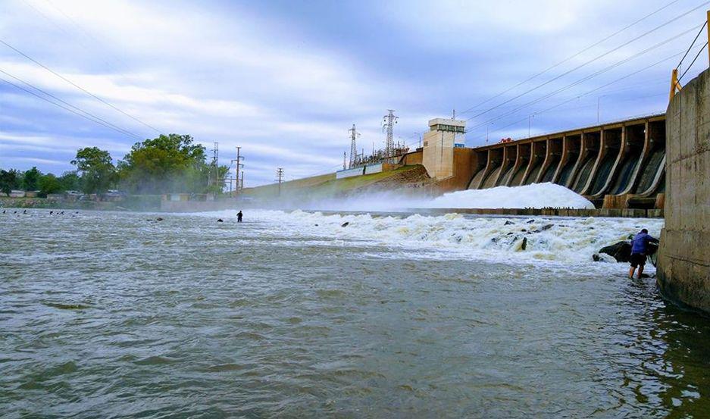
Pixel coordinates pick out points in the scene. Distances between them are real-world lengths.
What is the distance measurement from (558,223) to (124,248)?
15213 mm

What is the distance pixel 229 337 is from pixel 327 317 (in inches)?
58.1

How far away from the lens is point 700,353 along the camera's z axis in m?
5.04

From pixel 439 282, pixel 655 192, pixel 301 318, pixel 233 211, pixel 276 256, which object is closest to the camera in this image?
pixel 301 318

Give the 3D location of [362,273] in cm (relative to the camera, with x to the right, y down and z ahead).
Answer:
(17, 139, 1059)

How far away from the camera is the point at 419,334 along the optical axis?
5.66 m

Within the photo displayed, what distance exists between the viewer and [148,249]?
15.3m

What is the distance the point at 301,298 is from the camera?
763 cm

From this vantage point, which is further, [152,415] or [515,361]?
[515,361]

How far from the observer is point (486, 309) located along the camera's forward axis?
23.4ft

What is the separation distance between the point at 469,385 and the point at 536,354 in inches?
51.6

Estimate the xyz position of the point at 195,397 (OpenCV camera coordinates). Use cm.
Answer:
(-119, 141, 364)

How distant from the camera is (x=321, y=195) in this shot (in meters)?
79.2

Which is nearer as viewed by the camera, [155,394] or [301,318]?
[155,394]

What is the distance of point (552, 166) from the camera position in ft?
144

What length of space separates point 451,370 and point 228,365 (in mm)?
2013

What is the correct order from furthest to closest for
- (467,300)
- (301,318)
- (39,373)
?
(467,300)
(301,318)
(39,373)

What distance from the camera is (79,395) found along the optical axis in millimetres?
3625

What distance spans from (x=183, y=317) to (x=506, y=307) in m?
4.61

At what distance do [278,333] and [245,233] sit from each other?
1965cm

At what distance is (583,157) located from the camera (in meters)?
39.7

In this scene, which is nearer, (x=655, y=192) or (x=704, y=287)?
(x=704, y=287)

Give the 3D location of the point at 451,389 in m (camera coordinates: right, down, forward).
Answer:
(0.79, 1.46, 3.95)
